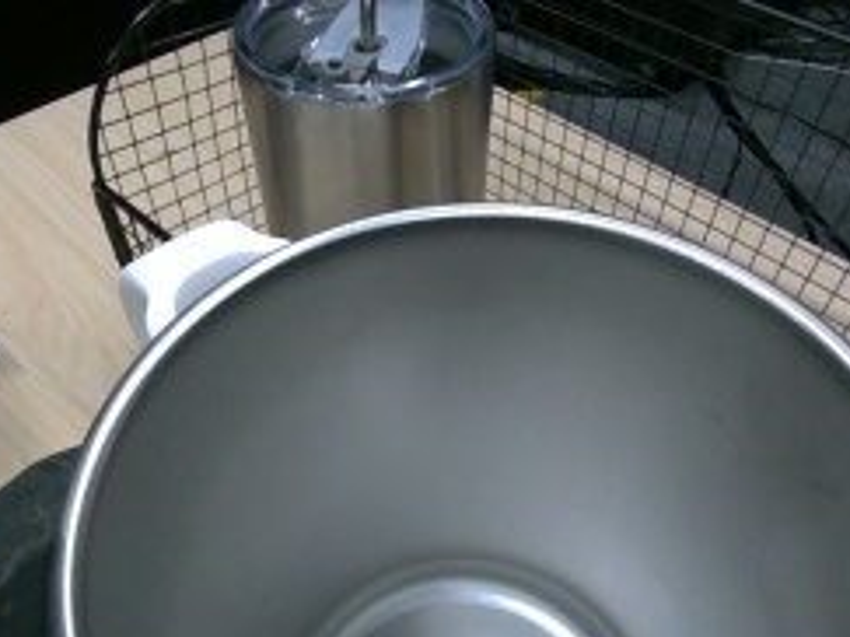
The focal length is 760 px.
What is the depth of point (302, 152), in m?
0.243
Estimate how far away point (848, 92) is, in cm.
176.3
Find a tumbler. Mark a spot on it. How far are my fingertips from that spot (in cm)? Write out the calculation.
Where the fingertips would meet: at (475, 463), depth ≈ 11.2 cm
Tumbler: at (365, 106), depth ≈ 22.6 cm
Forward = object depth - fingertip depth = 22.6 - 11.2 = 11.4 cm
Right of the fingertips ≈ -2.4 cm
Down from the fingertips ≈ -10.0 cm
Distance = sqrt(forward^2 + right^2 + down^2) = sqrt(11.4^2 + (-2.4)^2 + (-10.0)^2) = 15.4 cm
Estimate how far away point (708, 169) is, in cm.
157.4
